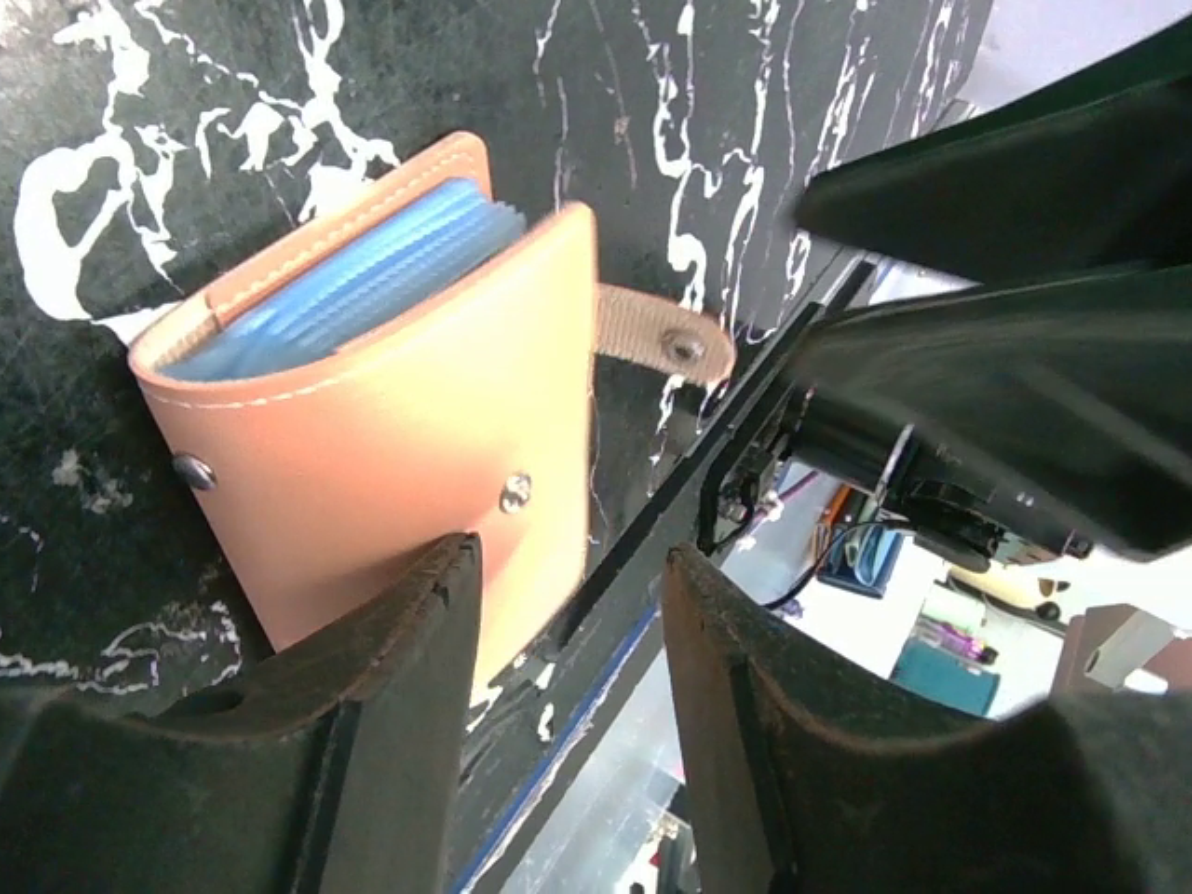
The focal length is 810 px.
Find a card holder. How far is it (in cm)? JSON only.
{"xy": [371, 447], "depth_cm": 11.6}
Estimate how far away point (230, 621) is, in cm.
14.3
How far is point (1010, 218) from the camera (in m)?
0.16
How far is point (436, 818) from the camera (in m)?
0.10
